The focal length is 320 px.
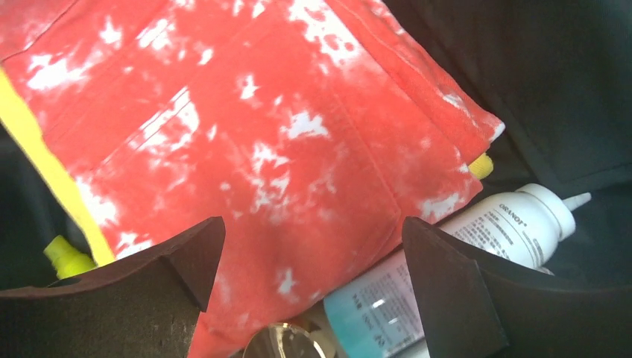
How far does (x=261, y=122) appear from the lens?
0.596ft

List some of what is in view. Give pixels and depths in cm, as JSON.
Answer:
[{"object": "white bottle", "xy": [515, 224], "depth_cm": 16.2}]

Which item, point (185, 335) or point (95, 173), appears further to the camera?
point (95, 173)

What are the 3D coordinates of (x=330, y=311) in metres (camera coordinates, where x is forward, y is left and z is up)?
(0.174, -0.007, -0.069)

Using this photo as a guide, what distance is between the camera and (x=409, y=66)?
16.6 cm

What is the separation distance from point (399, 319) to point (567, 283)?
106 mm

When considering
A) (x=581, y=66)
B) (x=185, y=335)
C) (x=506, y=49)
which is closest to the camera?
(x=185, y=335)

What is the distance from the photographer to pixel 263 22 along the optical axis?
174 mm

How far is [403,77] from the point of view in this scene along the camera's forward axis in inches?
6.56

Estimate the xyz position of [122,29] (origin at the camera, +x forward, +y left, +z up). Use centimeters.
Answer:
(19.0, 11.5, 9.1)

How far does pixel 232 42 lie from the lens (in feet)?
0.584

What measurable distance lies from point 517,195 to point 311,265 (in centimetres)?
11.8

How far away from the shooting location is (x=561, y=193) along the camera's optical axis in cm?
16.8

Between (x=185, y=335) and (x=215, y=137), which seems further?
(x=215, y=137)

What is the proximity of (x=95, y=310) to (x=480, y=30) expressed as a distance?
0.192m

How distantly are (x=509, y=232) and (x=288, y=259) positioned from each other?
0.382 ft

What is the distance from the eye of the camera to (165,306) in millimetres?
92

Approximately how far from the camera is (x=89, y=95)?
0.648 feet
